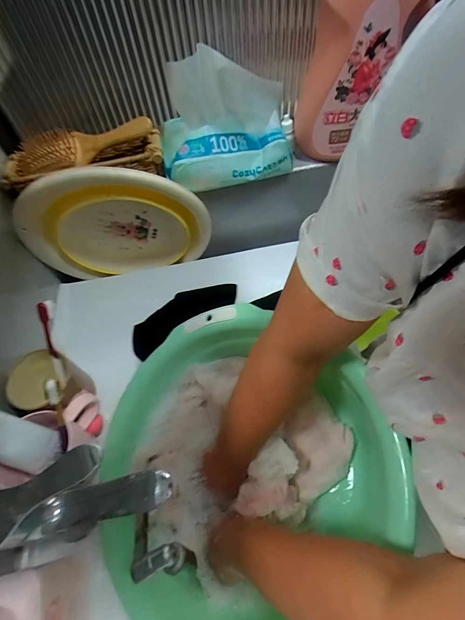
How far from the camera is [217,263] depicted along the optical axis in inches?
25.15

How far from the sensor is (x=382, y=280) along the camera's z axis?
0.23 meters

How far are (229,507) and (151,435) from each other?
0.472 ft

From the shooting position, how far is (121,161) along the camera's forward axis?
1.565 ft

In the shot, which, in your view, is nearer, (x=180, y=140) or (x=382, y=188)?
(x=382, y=188)

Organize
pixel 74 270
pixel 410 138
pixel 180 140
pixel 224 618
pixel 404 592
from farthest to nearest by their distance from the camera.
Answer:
pixel 74 270, pixel 180 140, pixel 224 618, pixel 404 592, pixel 410 138

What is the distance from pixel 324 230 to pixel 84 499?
328 mm

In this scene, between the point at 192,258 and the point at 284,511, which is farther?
the point at 192,258

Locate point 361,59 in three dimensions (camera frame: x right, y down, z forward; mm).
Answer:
(167, -322, 414)

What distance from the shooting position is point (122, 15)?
392mm

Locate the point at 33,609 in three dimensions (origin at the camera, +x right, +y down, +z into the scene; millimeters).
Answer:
(-176, 265, 284)

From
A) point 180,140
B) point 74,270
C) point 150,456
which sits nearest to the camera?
point 150,456

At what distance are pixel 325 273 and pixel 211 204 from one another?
347 millimetres

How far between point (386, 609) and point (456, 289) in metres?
0.19

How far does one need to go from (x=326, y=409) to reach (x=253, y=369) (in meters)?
0.17

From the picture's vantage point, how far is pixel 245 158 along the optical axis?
49.0 centimetres

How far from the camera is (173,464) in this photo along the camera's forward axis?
44.0cm

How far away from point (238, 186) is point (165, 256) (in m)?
0.20

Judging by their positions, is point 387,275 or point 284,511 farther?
point 284,511

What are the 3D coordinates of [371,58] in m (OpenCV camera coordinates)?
(0.180, -0.325, 0.414)

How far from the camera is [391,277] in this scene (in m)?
0.22

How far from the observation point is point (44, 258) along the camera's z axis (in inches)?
21.68

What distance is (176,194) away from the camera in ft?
1.53
